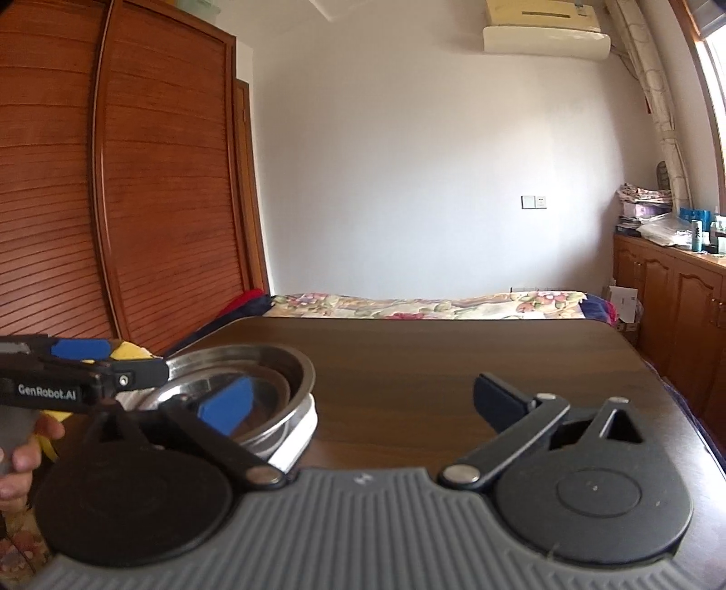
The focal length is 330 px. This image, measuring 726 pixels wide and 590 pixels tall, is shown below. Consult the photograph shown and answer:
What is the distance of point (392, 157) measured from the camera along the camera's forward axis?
6.573 ft

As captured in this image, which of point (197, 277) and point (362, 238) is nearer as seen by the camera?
point (197, 277)

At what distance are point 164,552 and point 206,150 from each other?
4.589 feet

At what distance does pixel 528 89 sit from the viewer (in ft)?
5.305

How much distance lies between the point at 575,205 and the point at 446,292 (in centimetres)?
103.4

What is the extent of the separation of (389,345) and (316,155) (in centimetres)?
203.6

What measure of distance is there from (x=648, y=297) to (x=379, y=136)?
188.1cm

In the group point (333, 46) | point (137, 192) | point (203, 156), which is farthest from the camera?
point (333, 46)

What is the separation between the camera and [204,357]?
271mm

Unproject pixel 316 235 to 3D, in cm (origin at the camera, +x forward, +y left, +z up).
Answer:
(230.0, 35.3, 44.5)

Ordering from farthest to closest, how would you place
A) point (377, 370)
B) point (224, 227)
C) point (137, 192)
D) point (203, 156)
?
1. point (224, 227)
2. point (203, 156)
3. point (137, 192)
4. point (377, 370)

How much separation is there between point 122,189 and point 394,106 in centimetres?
172.0

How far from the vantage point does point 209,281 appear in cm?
119.4

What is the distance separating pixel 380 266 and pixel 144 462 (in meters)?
2.193

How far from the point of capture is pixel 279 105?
6.906ft

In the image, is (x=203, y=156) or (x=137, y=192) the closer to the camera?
(x=137, y=192)

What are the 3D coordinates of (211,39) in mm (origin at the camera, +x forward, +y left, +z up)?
(1016, 686, 1146)

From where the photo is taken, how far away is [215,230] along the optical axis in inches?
47.95

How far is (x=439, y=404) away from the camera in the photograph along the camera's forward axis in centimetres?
29.3

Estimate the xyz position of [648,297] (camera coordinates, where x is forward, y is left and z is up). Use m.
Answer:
(1.296, -1.480, 0.007)

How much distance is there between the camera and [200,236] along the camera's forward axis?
1.139 metres

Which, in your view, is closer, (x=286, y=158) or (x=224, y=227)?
(x=224, y=227)

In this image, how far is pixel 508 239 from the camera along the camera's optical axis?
76.09 inches
